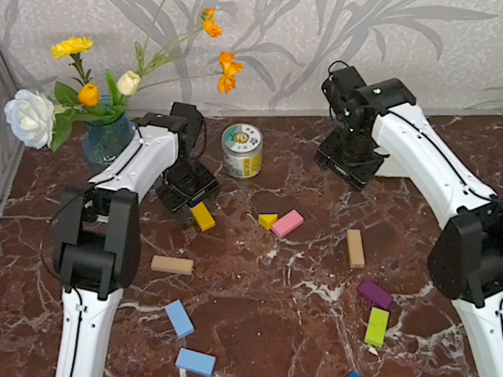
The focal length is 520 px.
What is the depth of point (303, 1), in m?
1.05
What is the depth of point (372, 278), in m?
0.97
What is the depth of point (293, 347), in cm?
89.1
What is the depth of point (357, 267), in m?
0.98
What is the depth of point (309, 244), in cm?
101.4
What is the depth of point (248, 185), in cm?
112.3
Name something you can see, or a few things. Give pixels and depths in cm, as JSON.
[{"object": "purple block", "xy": [378, 293], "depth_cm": 94.8}, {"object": "pink rectangular block", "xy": [287, 224], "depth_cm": 103.6}, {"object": "sunflower seed tin can", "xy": [244, 142], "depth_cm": 107.0}, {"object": "artificial flower bouquet", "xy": [34, 118], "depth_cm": 76.0}, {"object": "lime green block", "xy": [375, 333], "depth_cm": 89.5}]
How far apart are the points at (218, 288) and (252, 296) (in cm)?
6.4
